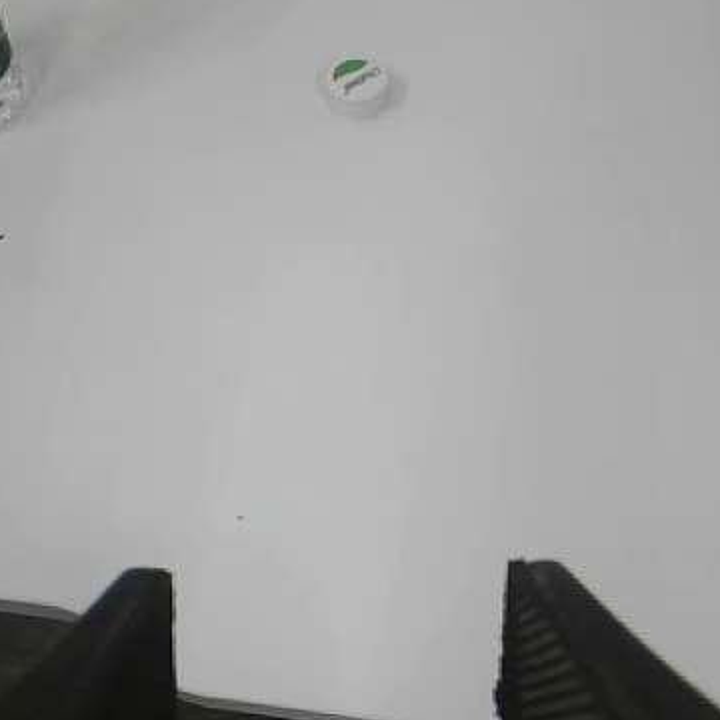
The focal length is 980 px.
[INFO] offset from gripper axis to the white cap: Right: 1.4 cm, up: 2.7 cm
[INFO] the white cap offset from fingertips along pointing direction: 41.4 cm
